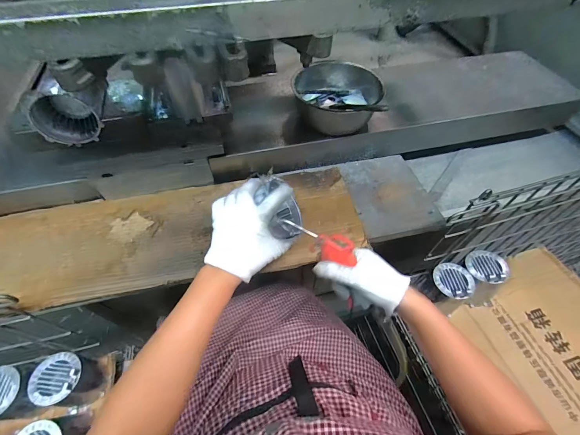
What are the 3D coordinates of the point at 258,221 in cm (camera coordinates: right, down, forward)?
(-4.4, 0.6, 38.8)

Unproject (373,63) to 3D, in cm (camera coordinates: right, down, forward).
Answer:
(30.4, -55.9, 102.7)

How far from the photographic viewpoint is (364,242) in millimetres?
502

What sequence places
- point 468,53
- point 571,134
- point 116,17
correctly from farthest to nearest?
point 468,53 > point 571,134 > point 116,17

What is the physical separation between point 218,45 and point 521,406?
1.765 feet

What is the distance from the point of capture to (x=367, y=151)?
2.181 ft

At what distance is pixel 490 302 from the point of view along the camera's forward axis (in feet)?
2.268

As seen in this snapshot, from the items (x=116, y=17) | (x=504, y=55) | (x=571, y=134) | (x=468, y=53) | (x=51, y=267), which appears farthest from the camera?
(x=468, y=53)

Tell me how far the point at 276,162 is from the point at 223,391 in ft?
1.457

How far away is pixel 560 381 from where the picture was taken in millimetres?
584

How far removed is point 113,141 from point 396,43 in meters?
1.101

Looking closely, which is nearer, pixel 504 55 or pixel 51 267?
pixel 51 267

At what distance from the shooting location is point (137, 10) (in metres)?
0.290

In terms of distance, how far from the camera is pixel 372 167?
0.628 meters

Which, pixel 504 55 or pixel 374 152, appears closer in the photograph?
pixel 374 152

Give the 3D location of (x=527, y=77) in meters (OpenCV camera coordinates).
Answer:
(0.630, -0.371, 0.750)

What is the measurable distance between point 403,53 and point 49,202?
1192 mm

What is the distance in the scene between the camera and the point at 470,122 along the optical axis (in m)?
0.739

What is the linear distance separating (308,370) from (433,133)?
2.098 feet

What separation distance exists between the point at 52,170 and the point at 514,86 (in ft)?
3.529

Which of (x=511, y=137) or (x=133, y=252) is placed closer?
(x=133, y=252)

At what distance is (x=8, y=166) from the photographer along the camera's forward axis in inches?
21.21

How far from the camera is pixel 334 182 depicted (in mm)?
589
